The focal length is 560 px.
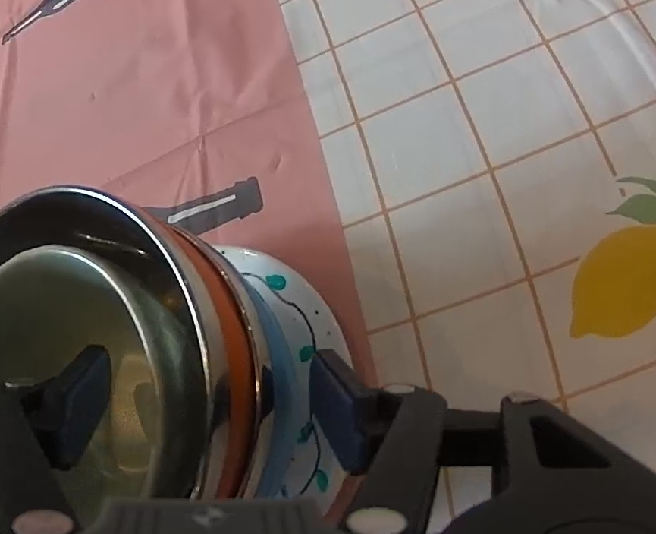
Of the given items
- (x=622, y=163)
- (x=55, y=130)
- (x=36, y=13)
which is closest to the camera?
(x=622, y=163)

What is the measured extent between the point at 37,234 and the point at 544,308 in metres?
0.179

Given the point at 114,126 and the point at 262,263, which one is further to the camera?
the point at 114,126

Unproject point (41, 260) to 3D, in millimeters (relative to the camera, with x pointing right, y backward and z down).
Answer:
(-76, -139, -1)

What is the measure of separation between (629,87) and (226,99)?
0.206m

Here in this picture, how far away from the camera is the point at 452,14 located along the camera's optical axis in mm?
255

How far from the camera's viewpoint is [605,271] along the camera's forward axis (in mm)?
202

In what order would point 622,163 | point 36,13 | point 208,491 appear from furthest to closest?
1. point 36,13
2. point 622,163
3. point 208,491

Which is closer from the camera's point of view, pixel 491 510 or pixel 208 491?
pixel 491 510

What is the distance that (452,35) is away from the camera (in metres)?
0.252

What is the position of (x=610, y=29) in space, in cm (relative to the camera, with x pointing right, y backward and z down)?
(13.5, -22.1, -10.2)

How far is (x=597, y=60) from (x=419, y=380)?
0.517ft

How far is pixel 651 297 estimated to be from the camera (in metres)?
0.192

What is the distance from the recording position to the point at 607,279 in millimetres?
201

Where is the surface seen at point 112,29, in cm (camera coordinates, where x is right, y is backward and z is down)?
(-14.8, -35.6, -16.8)

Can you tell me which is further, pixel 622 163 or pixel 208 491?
pixel 622 163

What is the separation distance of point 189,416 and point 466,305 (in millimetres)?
135

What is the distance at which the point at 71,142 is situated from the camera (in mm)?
339

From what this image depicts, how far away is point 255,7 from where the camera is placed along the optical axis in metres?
0.306

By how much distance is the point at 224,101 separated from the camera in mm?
295

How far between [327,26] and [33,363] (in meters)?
0.221

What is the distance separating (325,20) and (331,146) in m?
0.077

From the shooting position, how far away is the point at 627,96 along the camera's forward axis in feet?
0.697
